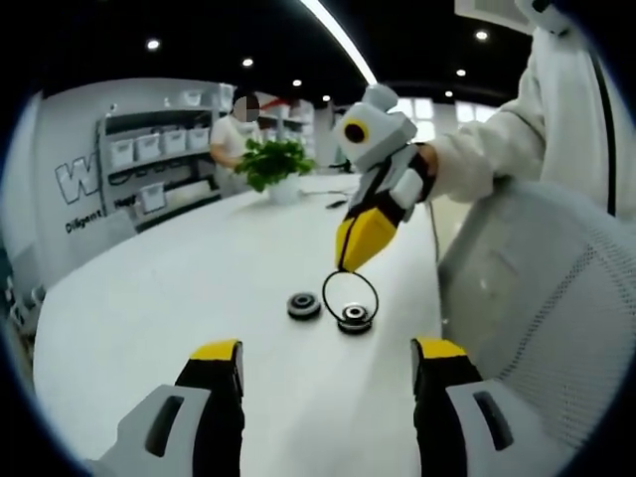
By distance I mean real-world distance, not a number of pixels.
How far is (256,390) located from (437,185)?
30.1 centimetres

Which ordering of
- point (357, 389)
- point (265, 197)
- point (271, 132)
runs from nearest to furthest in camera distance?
point (357, 389)
point (265, 197)
point (271, 132)

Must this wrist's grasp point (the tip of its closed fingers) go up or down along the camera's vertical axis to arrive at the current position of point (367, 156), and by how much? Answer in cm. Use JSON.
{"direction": "up", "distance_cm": 15.2}

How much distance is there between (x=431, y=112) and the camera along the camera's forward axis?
12.696 feet

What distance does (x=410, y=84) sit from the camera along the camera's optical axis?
3368 mm

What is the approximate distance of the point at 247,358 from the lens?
19.9 cm

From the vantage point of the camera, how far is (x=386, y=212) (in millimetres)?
153

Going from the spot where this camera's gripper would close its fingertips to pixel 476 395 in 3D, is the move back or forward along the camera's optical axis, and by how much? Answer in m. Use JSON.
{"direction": "back", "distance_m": 0.071}

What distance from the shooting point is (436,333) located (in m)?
0.209

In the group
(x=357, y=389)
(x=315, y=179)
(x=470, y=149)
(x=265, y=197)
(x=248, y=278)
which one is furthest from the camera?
(x=315, y=179)

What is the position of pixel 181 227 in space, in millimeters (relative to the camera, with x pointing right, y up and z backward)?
(-591, 71, -728)

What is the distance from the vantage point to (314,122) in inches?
184.79

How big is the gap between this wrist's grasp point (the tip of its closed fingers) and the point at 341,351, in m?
0.108

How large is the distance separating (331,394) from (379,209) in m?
0.167

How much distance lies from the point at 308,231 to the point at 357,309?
34.2 centimetres

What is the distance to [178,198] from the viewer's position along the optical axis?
1997 mm

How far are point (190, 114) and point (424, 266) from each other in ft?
9.004

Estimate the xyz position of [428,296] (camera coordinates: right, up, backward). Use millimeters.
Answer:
(150, -75, -272)

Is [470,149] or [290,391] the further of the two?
[470,149]

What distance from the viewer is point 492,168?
21.5cm

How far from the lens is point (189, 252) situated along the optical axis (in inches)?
18.77

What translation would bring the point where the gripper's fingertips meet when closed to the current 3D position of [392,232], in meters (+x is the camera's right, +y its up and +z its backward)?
(0.047, 0.068, -0.037)

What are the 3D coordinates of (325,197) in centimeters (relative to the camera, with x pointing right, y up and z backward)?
(0.4, 21.6, -95.8)

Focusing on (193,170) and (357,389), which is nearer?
(357,389)

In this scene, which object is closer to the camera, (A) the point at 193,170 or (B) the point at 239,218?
(B) the point at 239,218

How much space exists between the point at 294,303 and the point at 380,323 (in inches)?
4.30

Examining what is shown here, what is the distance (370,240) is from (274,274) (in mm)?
251
